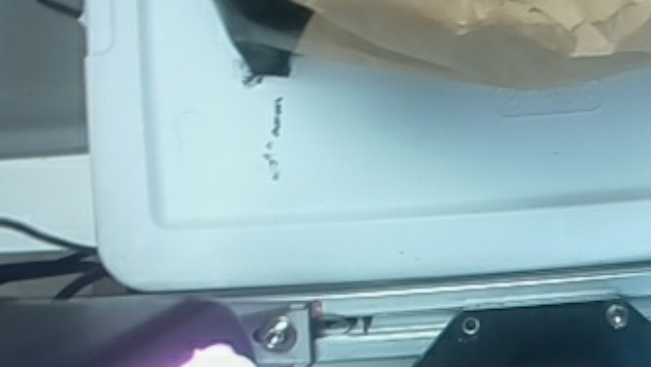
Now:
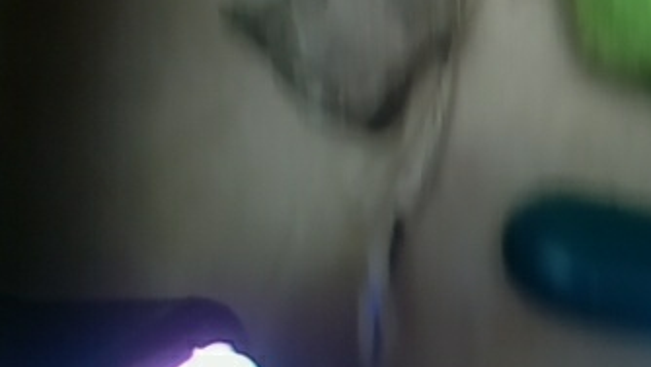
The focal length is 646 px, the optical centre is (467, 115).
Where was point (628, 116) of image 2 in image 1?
out of view
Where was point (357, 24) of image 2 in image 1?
out of view
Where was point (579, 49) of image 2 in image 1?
out of view
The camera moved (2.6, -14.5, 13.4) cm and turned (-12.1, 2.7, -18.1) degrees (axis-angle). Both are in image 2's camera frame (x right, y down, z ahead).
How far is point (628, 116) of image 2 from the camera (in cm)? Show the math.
Match in image 1: out of view, so can't triangulate
Estimated depth ≈ 12.3 cm
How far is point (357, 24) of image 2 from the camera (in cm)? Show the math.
Match in image 1: out of view, so can't triangulate
Estimated depth ≈ 9.1 cm
